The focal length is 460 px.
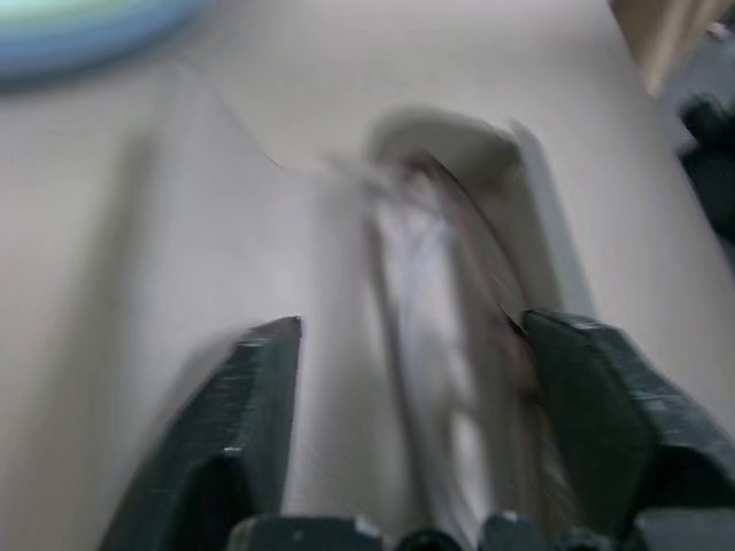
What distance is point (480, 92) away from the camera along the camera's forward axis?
18.0 centimetres

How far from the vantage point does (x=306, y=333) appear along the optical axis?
0.118 meters

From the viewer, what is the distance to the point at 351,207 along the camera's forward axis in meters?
0.140

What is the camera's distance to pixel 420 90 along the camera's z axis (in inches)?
6.84

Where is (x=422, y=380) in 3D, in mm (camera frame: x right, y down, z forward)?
(14, 26, 112)

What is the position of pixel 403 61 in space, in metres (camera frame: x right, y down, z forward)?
(0.015, -0.087, 0.182)

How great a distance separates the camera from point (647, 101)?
21.3cm

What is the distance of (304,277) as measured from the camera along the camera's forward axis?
4.95 inches

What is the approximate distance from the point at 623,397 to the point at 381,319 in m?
0.065

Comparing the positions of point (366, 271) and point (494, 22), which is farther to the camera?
point (494, 22)

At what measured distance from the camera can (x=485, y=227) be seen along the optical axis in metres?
0.135

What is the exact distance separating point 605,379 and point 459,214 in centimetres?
7.4

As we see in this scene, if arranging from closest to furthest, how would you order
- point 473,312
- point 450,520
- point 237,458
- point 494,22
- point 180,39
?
1. point 237,458
2. point 450,520
3. point 473,312
4. point 180,39
5. point 494,22

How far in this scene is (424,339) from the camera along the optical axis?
118 mm

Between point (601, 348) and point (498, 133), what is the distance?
0.100 m

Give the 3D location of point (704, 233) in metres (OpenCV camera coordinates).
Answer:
(0.130, -0.017, 0.172)

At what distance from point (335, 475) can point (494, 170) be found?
4.13 inches

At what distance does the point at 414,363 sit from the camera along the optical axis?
0.115 meters

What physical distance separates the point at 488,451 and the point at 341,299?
0.175 feet

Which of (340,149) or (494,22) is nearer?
(340,149)

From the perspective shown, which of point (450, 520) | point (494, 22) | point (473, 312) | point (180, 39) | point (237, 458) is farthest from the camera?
point (494, 22)

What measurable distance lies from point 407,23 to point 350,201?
4.23 inches

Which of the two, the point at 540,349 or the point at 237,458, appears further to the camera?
the point at 540,349
